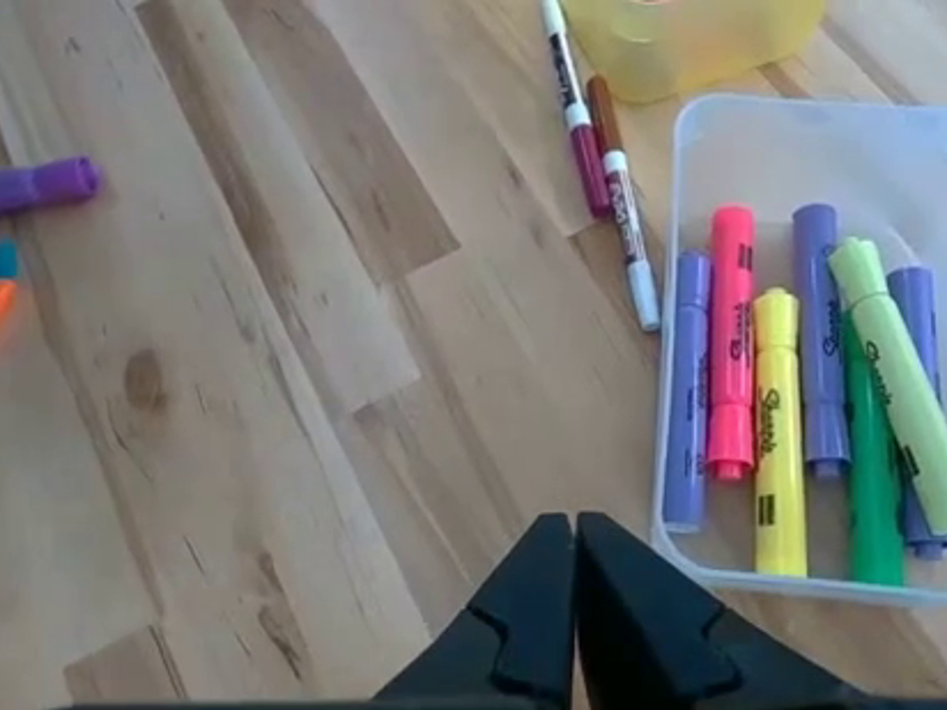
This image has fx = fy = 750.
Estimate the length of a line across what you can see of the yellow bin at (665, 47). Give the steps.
Real size ≈ 10.4 cm
Edge pixels: (584, 51), (794, 51)
Apparent size = 794 - 584 = 210 px
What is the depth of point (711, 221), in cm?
33.6
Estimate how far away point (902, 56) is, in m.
0.370
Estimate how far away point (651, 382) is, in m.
0.314
